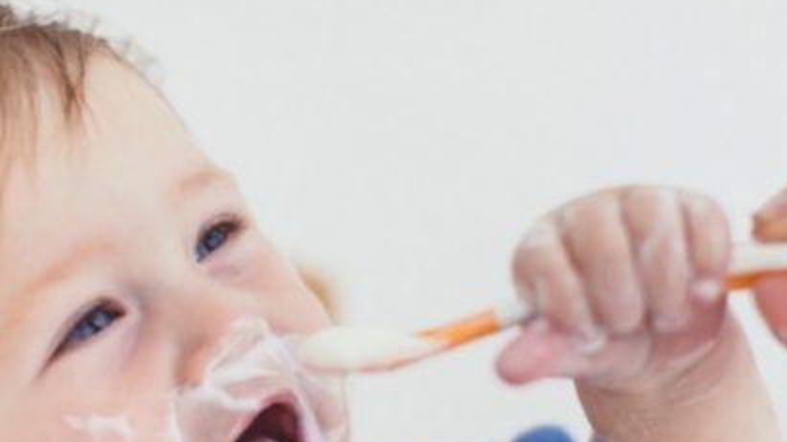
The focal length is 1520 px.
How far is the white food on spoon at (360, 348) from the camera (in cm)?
42.5
